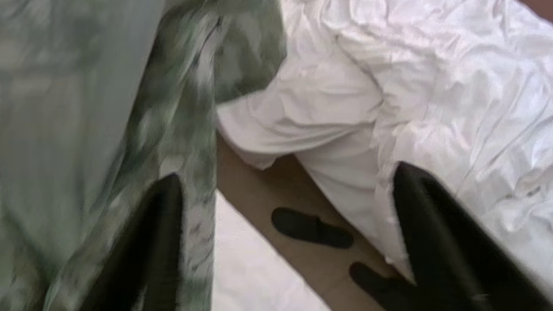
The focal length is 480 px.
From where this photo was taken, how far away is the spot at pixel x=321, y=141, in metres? 1.244 m, roughly.
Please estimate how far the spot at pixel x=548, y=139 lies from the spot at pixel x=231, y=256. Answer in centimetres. They're about 78.9 cm apart.
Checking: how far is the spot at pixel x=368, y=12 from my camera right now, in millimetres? Looks like 1311 mm.
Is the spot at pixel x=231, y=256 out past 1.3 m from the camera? No
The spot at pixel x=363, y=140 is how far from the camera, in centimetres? The spot at pixel x=363, y=140 sits about 118.7 cm away.
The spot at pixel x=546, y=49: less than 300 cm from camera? Yes
